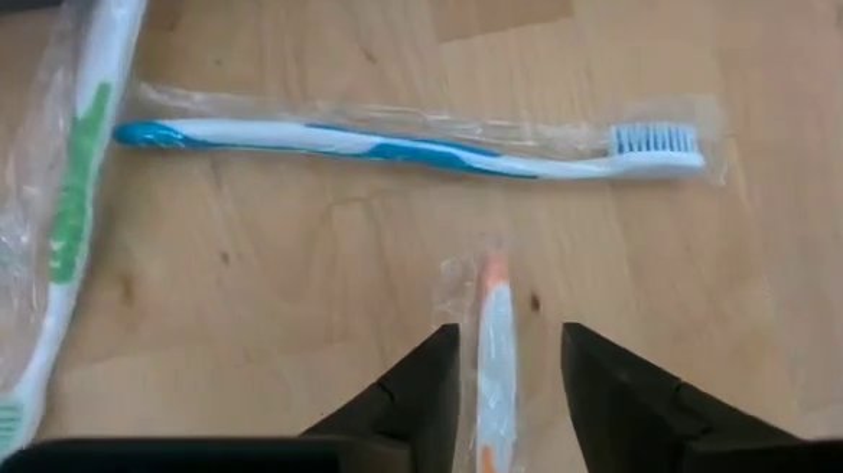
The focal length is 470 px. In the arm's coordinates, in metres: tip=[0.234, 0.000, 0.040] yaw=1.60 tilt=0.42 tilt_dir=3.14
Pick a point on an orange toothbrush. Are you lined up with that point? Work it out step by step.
Orange toothbrush: pixel (497, 346)
Where the gripper would land: (494, 326)
Error right in the image ≈ 0.001 m
Error up in the image ≈ -0.006 m
Image right, in the arm's axes = (cos(yaw), sin(yaw)) = (cos(1.60), sin(1.60)) = (-0.029, 1.000)
Image up, in the arm's axes = (-sin(yaw), cos(yaw)) = (-1.000, -0.029)
Move = error right × image right + error up × image up = 0.001 × (-0.029, 1.000) + (-0.006) × (-1.000, -0.029) = (0.006, 0.001) m
Target = tip + move = (0.234, 0.000) + (0.006, 0.001) = (0.240, 0.001) m
Distance to move = √(0.006² + 0.001²) = 0.006 m
Lined up (within 0.02 m)? 0.006 < 0.02, so yes
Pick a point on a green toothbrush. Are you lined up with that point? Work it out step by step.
Green toothbrush: pixel (61, 217)
Where the gripper would land: (494, 326)
Error right in the image ≈ -0.133 m
Error up in the image ≈ 0.034 m
Image right, in the arm's axes = (cos(yaw), sin(yaw)) = (cos(1.60), sin(1.60)) = (-0.029, 1.000)
Image up, in the arm's axes = (-sin(yaw), cos(yaw)) = (-1.000, -0.029)
Move = error right × image right + error up × image up = -0.133 × (-0.029, 1.000) + 0.034 × (-1.000, -0.029) = (-0.030, -0.134) m
Target = tip + move = (0.234, 0.000) + (-0.030, -0.134) = (0.204, -0.134) m
Distance to move = √((-0.030)² + (-0.134)²) = 0.137 m
Lined up (within 0.02 m)? 0.137 ≥ 0.02, so no
